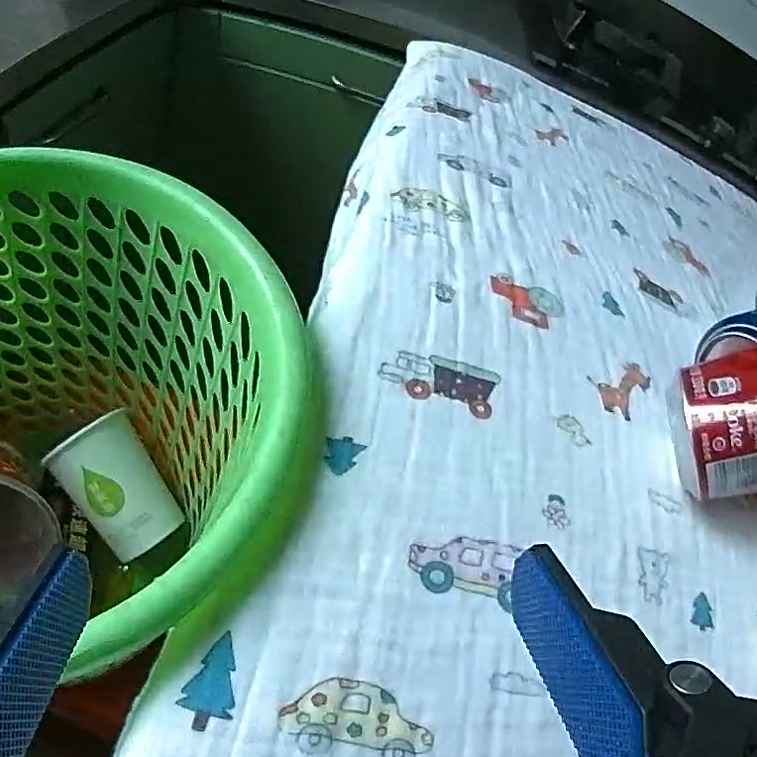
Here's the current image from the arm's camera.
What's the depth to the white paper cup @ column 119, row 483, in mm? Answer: Roughly 356 mm.
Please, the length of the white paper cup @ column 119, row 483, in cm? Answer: Somewhere around 8.8 cm.
